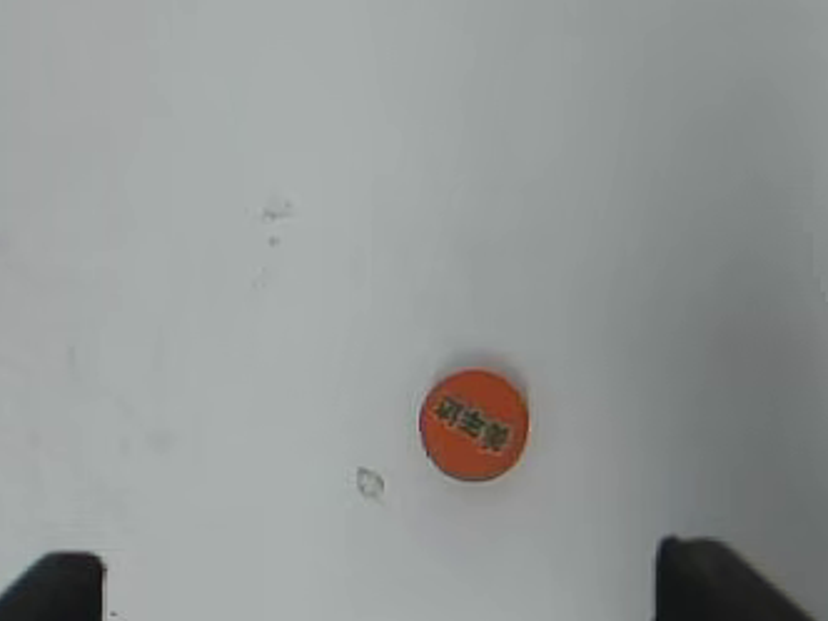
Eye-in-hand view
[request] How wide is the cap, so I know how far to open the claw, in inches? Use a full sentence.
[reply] Edge to edge, the cap spans 1.1 inches.
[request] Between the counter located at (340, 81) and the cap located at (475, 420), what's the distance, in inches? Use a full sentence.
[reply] Taking depth into account, the counter and the cap are 4.2 inches apart.
